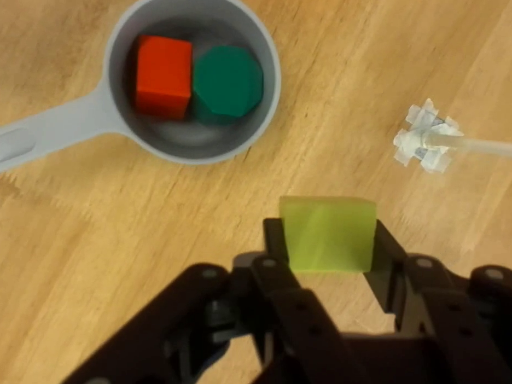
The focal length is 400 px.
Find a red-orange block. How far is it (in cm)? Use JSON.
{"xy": [163, 78], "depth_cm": 20.9}
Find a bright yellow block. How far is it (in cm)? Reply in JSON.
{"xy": [328, 222], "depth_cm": 15.2}
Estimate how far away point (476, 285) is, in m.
0.120
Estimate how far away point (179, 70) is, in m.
0.212
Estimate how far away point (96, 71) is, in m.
0.243
